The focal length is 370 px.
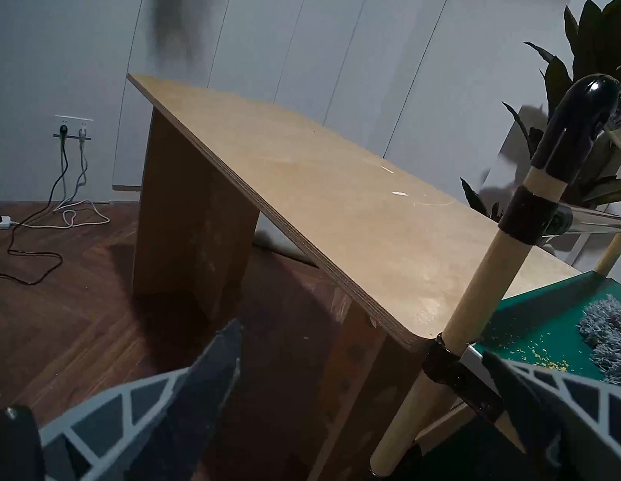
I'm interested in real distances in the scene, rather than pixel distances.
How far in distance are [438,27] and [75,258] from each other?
2.18 meters

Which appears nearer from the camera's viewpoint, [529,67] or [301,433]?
[301,433]

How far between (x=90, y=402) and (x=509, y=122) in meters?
2.02

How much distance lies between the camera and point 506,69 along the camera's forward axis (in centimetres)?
171.5

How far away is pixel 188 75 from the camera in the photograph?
1890 millimetres

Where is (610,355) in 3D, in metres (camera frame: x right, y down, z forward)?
(0.282, 0.108, 0.293)

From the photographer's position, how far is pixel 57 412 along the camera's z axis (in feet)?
2.95

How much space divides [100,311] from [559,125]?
4.668 ft

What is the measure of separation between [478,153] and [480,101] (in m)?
0.28

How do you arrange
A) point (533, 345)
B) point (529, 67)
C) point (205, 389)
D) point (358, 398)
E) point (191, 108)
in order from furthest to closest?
point (529, 67), point (191, 108), point (358, 398), point (533, 345), point (205, 389)

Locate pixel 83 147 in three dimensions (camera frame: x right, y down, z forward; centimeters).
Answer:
(-108.1, -44.2, 177.9)

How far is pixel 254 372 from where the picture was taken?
123.9 cm

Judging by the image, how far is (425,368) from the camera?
30.1 centimetres

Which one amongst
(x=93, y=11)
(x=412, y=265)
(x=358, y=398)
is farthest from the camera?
(x=93, y=11)

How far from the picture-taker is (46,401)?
916 millimetres

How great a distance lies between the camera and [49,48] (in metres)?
1.47

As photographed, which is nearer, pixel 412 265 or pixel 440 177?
pixel 412 265

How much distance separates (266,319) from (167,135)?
2.488 ft

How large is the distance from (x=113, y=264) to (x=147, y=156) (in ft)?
1.88

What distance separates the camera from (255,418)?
1072 millimetres

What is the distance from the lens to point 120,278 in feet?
4.83

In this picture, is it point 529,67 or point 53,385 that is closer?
point 53,385

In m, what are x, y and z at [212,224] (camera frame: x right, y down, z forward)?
(-0.350, -0.060, 1.365)
